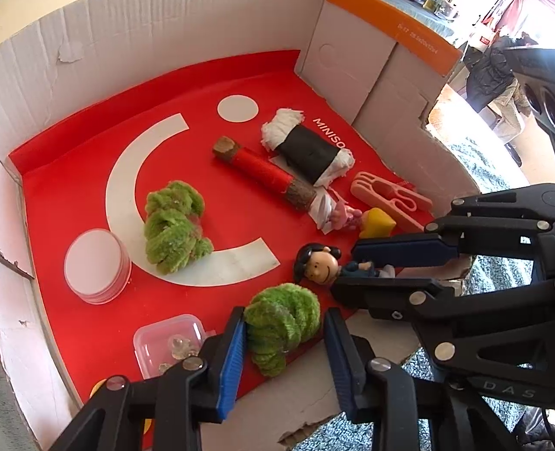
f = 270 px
Depth to the white round tin at pixel (96, 266), please. Answer: Around 11.1 cm
the red-floored cardboard box at pixel (156, 34) further than 20 cm from cam Answer: Nope
Say the depth of the green fuzzy ball at pixel (282, 326). Answer: Around 10.1 cm
From the viewpoint of this shot, is the figurine at pixel (320, 266) under 5.9 cm away? Answer: Nope
the spot at (85, 282) or the black-and-white roll at pixel (307, 151) nearer to camera Answer: The spot at (85, 282)
depth from camera for the red stick at pixel (264, 177) Answer: Around 15.9 cm
